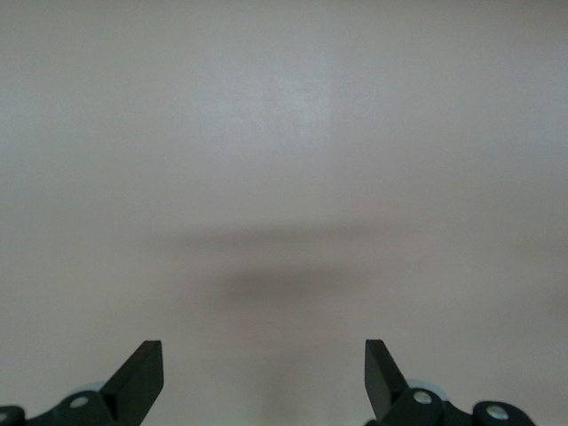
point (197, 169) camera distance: 56.5 cm.
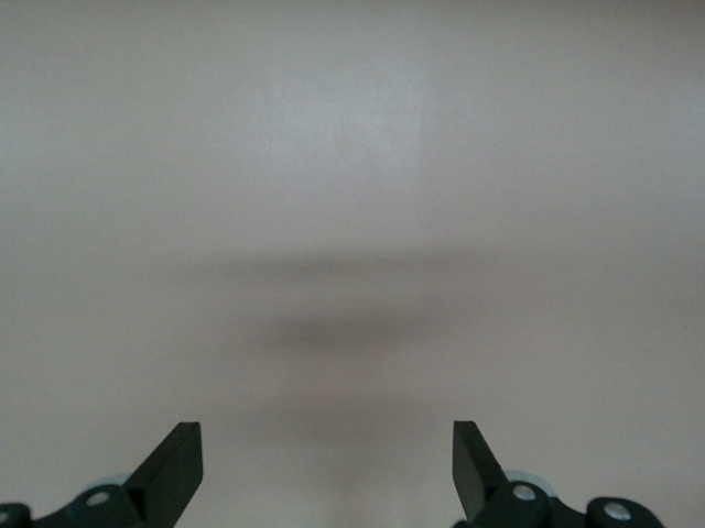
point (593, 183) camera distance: 55.5 cm.
